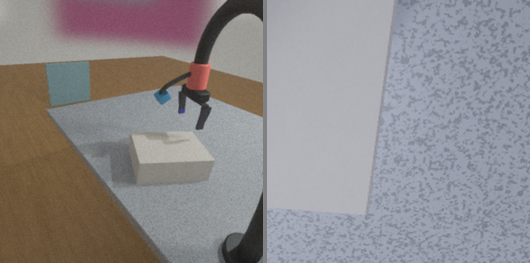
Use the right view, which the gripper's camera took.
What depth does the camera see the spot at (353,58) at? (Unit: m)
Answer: 0.137 m.
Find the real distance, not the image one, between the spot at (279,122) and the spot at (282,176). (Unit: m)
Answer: 0.018 m.
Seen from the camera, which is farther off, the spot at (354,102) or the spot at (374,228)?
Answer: The spot at (374,228).
